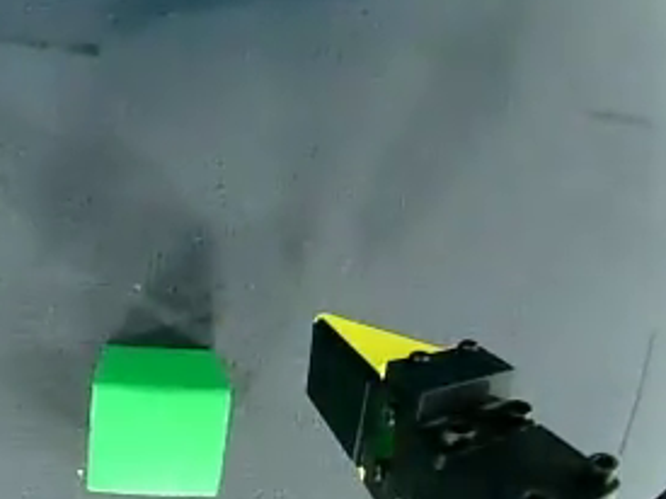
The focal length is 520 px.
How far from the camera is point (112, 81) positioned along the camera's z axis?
113mm

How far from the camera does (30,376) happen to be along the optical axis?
4.50 inches

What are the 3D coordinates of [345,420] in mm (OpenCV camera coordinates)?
(5, 36, 104)

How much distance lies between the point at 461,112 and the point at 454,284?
0.162 ft

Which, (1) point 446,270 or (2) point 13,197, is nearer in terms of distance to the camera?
(2) point 13,197

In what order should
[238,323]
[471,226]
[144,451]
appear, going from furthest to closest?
[471,226] → [238,323] → [144,451]

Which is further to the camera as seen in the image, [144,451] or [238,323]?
[238,323]

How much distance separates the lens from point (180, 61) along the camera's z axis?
11.8 centimetres

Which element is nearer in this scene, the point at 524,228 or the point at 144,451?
the point at 144,451

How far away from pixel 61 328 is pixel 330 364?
6.7 centimetres

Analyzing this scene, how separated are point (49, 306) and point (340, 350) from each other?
72mm

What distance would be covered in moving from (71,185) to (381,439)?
3.61 inches

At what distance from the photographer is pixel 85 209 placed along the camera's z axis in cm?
11.4

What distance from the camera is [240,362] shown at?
13.2 cm

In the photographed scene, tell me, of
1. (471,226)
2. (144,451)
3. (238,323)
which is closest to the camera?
(144,451)

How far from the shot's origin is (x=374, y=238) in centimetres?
14.0

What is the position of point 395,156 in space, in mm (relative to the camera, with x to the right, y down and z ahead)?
(18, -25, 140)

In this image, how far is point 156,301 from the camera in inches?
4.83

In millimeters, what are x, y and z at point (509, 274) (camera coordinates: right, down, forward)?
(58, 10, 159)

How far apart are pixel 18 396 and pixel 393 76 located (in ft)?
0.440

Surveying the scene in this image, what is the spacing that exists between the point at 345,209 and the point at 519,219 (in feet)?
0.202

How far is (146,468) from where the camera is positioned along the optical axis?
0.099 m

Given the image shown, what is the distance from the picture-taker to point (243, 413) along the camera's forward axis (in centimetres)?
13.4
